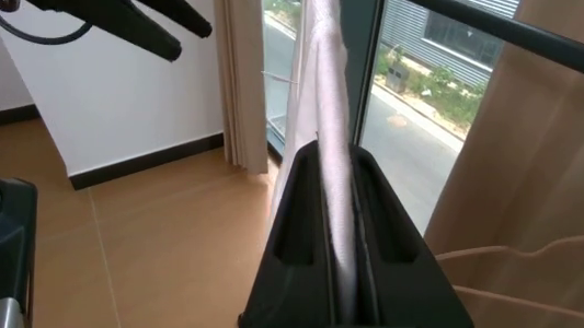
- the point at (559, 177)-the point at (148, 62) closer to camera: the point at (559, 177)
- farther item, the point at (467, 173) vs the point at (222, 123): the point at (222, 123)
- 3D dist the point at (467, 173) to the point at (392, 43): 0.72 meters
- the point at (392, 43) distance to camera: 1.23 meters
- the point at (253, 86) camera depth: 1.66 meters
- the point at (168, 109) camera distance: 1.78 meters
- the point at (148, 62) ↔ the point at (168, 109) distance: 0.25 meters
